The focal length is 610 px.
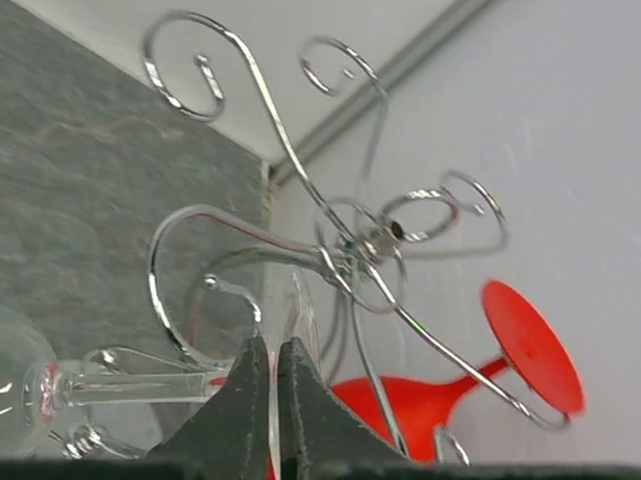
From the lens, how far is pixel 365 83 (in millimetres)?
776

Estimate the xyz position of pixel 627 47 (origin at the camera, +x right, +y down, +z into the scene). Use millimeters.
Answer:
(243, -152, 507)

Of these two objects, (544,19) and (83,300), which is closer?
(83,300)

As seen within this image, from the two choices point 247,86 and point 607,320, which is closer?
point 607,320

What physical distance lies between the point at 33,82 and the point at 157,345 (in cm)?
30.5

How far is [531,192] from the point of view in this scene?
0.51 meters

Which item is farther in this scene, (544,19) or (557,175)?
(544,19)

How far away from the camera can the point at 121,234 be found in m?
0.60

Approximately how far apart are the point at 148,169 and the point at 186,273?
0.427ft

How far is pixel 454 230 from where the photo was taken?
56.4 cm

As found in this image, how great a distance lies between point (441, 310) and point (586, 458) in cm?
18.2

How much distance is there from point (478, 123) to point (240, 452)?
0.57 m

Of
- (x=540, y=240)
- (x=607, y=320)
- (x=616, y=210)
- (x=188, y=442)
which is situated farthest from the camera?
(x=540, y=240)

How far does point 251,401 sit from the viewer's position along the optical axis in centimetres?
9.8

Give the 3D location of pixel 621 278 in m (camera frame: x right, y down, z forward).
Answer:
(0.199, 0.026, 0.413)

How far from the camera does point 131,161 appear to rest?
26.01 inches

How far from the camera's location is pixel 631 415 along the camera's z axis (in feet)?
1.19

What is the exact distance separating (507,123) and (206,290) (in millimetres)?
339

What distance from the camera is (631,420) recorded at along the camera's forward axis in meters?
0.36

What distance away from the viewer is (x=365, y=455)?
79mm

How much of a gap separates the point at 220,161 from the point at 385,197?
8.88 inches

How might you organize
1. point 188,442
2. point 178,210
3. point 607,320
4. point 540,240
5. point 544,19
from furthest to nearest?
point 178,210 → point 544,19 → point 540,240 → point 607,320 → point 188,442

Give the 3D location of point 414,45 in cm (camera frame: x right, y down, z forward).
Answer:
(10.8, -22.4, 73.0)
